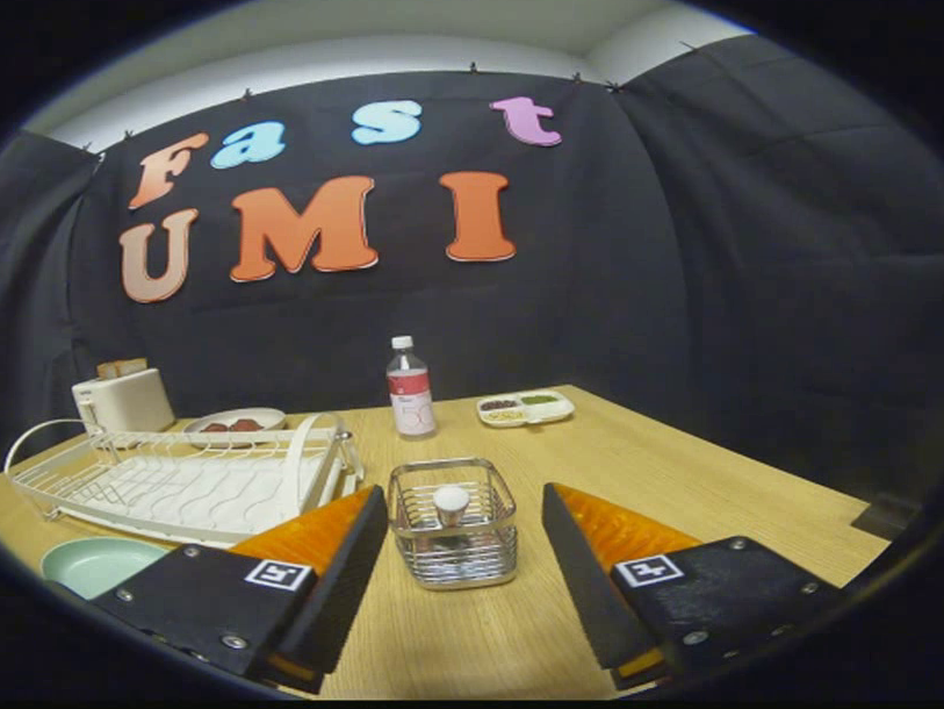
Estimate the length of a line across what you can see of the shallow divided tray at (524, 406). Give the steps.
True size: about 16.1 cm
Edges: (477, 414), (573, 404)
Size in pixels = sqrt((573 - 477)^2 + (414 - 404)^2) = 97 px
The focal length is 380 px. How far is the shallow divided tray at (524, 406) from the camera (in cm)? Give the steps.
Depth = focal length * true size / size in pixels = 380 * 16.1 / 97 = 63.1 cm
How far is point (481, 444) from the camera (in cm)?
50.3
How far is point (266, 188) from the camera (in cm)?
72.8
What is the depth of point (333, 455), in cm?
36.1
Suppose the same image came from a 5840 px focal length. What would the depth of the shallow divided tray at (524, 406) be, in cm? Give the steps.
Depth = focal length * true size / size in pixels = 5840 * 16.1 / 97 = 969.3 cm
